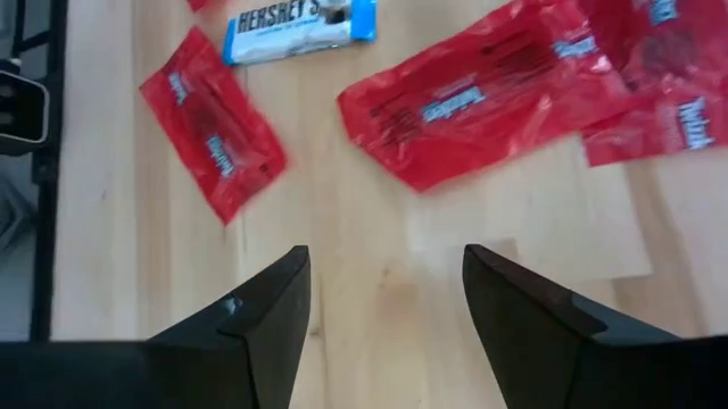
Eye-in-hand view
distance from fingertips to the blue-and-white bar at (297, 32):
138 mm
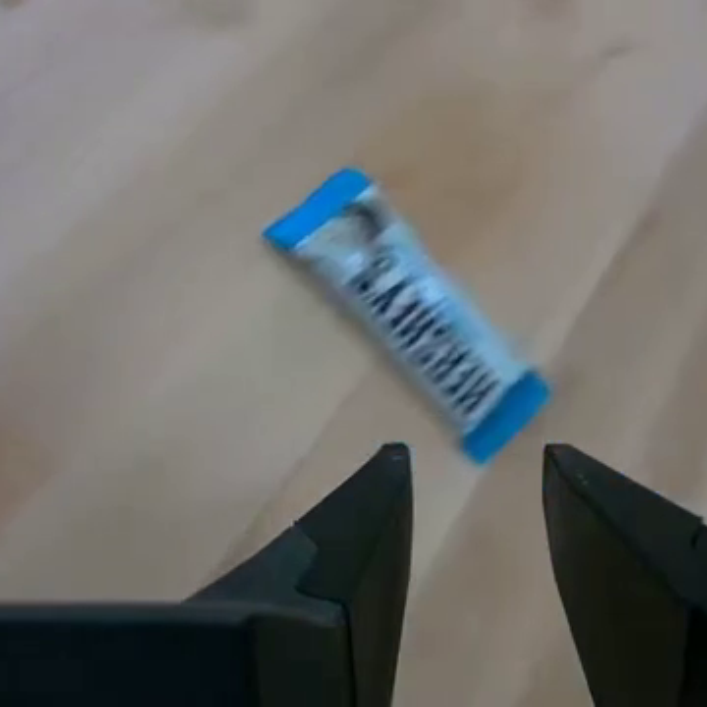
distance from fingertips to the candy:
74 mm
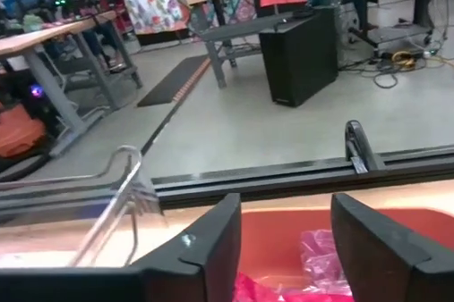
distance from fingertips to the orange bin at (447, 237):
110 mm
